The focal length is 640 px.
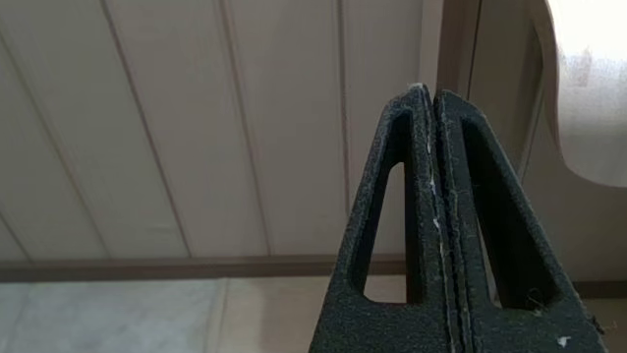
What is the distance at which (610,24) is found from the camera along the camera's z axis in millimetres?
264

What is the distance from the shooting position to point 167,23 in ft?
2.224

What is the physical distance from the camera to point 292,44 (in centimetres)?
69.0

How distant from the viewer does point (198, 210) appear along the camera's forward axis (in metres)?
0.955

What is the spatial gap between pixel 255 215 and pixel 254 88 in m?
0.264

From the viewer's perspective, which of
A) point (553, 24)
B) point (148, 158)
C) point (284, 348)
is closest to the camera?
point (553, 24)

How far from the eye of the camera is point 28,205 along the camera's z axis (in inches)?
37.96

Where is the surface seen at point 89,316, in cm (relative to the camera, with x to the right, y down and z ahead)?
(-34.1, 21.3, 104.2)

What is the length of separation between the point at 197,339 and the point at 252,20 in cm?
53.4

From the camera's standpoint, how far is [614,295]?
101.6 centimetres

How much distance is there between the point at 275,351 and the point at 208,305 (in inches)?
5.26

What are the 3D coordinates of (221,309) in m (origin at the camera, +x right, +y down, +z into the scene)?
(-0.138, 0.203, 1.024)

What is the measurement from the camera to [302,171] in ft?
2.845

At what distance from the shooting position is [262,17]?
66.4cm

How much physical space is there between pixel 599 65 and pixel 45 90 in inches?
26.51

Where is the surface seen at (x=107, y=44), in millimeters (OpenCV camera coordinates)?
(-221, -144, 708)

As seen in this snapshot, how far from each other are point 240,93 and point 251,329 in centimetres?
40.4

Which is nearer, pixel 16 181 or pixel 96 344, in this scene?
pixel 16 181

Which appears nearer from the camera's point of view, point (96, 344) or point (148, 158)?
point (148, 158)

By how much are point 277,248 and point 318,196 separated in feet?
0.508

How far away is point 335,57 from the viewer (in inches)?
27.59

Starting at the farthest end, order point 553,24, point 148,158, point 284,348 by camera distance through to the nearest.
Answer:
point 284,348, point 148,158, point 553,24
